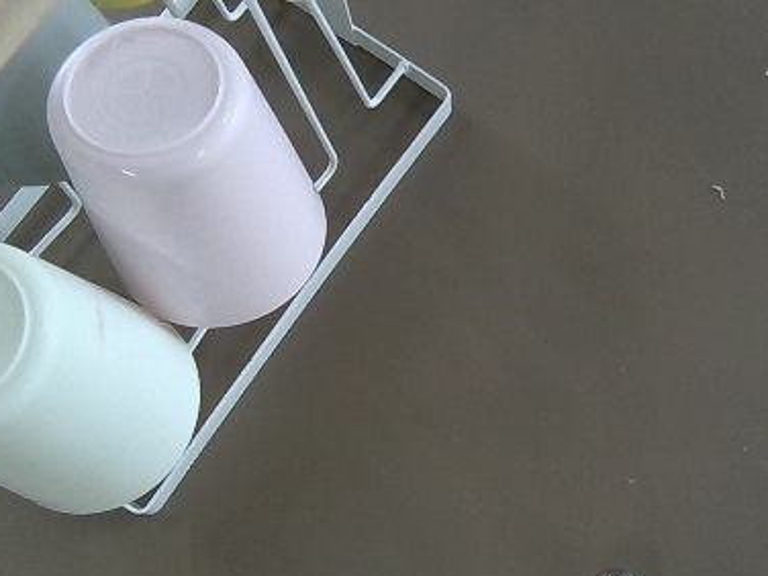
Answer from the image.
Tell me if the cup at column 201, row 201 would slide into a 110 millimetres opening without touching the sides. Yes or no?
yes
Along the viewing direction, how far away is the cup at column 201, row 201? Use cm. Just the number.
27.8
